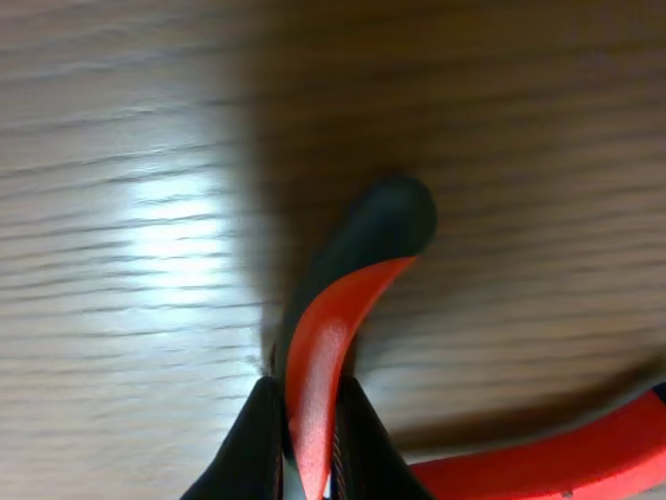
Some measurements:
(1) Camera-to-spot at pixel <93, 90> range? Report lengths in cm. A rough figure will do. Don't use digits.
Solution: seven centimetres
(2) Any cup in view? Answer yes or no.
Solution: no
